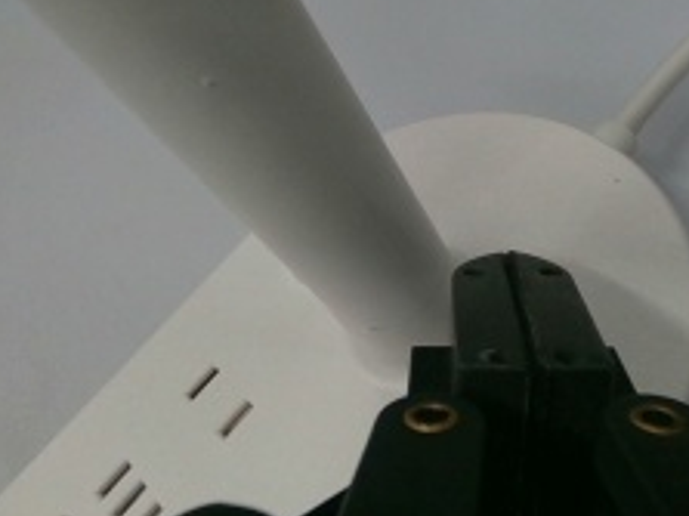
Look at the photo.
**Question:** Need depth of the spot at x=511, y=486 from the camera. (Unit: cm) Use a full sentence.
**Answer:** As far as I can tell, the spot at x=511, y=486 is 7.4 cm from the camera.

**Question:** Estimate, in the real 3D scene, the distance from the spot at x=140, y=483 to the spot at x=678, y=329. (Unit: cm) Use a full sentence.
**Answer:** Between the spot at x=140, y=483 and the spot at x=678, y=329, the distance is 10.1 cm.

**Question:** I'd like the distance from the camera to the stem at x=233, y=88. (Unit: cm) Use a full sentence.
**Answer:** The stem at x=233, y=88 sits 7.0 cm from the camera.

